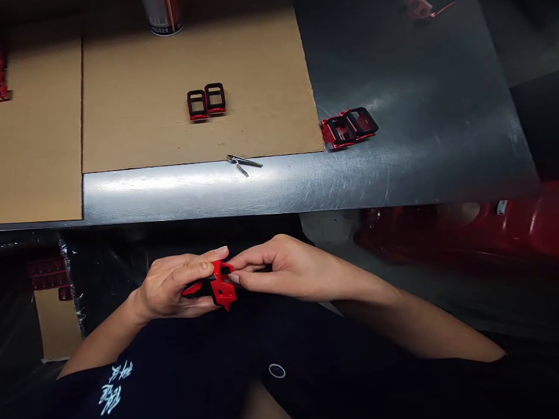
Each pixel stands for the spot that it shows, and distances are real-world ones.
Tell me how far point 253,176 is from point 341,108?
0.687 feet

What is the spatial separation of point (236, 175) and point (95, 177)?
0.811ft

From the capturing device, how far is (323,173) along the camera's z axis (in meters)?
0.361

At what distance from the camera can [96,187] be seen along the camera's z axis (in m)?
0.232

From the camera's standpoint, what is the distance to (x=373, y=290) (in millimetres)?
218

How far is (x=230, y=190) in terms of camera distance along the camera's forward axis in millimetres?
308

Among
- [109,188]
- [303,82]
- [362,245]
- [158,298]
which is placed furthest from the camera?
[362,245]

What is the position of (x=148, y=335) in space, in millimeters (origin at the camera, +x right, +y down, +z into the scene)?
(-227, 319, 296)

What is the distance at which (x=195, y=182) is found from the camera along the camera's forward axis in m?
0.292

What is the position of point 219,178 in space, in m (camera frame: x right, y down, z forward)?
(-0.090, -0.068, 0.305)

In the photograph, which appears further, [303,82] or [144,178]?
[303,82]

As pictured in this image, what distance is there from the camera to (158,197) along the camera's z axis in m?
0.268

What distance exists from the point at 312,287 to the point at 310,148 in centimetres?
27.5

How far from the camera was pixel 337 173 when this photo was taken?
0.368m

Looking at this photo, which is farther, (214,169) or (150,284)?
(214,169)

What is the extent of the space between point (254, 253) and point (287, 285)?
0.146ft

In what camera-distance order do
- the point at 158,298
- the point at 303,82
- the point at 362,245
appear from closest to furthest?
the point at 158,298, the point at 303,82, the point at 362,245

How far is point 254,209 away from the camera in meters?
0.321

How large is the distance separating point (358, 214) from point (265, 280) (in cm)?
123.8

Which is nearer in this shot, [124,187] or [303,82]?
[124,187]

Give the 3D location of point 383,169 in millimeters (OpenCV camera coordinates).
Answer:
(146, -84, 394)

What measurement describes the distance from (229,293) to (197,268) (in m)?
0.047

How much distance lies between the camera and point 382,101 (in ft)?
1.331
